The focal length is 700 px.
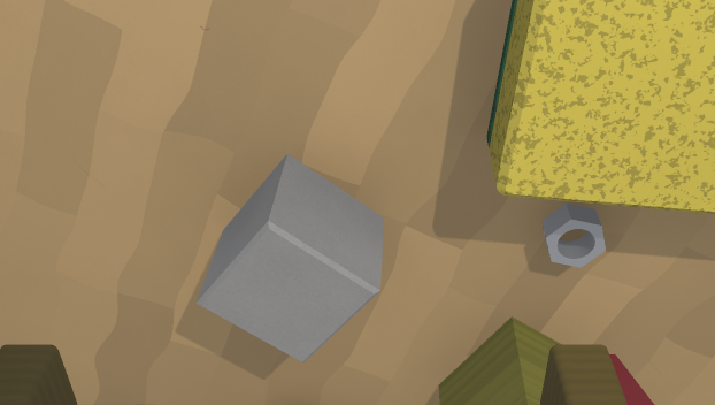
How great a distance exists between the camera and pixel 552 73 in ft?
0.50

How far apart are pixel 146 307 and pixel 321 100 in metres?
0.10

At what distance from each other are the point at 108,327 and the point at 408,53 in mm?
143

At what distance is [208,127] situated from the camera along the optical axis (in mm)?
198

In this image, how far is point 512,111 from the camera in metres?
0.16

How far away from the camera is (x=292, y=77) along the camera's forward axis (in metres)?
0.19

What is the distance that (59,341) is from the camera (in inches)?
9.84

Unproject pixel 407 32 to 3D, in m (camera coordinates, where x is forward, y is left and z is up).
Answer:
(0.179, -0.013, 0.044)

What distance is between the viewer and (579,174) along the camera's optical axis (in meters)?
0.17

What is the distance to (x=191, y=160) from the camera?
0.672 feet

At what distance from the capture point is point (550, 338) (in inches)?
9.26

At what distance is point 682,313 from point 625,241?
0.123 ft

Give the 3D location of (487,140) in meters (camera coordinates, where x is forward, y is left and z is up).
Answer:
(0.191, -0.036, 0.017)
